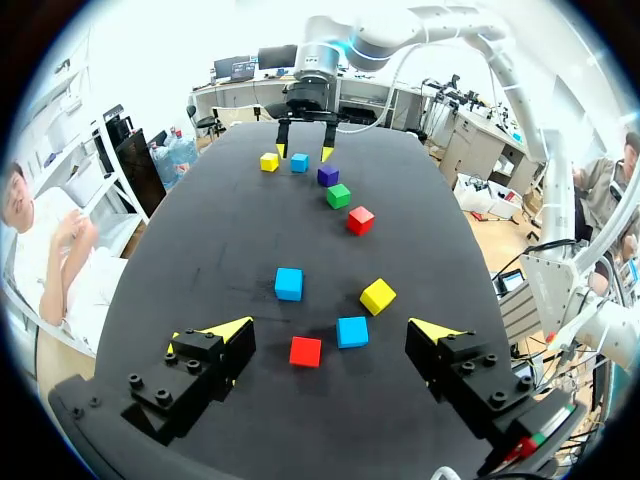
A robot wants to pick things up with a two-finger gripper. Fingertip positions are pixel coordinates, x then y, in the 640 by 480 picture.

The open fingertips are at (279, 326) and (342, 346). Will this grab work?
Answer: No

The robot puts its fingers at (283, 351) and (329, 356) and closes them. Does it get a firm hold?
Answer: Yes

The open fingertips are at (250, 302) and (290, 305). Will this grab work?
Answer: No

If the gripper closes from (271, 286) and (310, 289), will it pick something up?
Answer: Yes

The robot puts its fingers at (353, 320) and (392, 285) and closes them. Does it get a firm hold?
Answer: No

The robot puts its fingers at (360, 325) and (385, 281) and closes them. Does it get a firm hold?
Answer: No

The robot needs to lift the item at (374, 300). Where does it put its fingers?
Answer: [[345, 287], [405, 309]]

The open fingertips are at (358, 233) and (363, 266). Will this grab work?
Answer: No

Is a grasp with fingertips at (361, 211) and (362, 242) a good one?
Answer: Yes

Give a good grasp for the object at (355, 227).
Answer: [[349, 210], [380, 234]]

